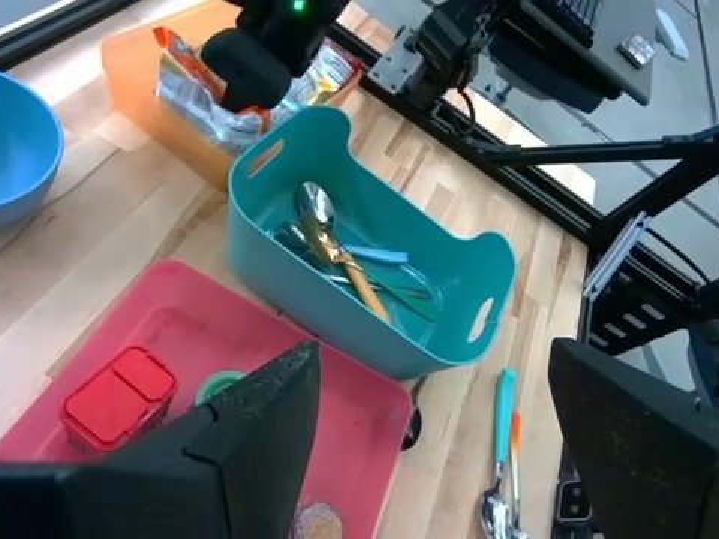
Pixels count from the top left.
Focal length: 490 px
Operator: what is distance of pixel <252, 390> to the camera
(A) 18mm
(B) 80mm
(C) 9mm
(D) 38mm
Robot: (B)
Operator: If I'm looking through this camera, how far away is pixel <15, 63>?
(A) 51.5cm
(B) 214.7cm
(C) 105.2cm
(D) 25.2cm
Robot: (A)
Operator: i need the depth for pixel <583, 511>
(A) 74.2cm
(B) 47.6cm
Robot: (B)
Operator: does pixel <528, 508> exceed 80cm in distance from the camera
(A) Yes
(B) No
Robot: (B)
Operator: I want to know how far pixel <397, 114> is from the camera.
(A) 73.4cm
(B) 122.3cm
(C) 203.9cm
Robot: (A)
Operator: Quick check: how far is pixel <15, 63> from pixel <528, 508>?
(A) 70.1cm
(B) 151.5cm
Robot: (A)
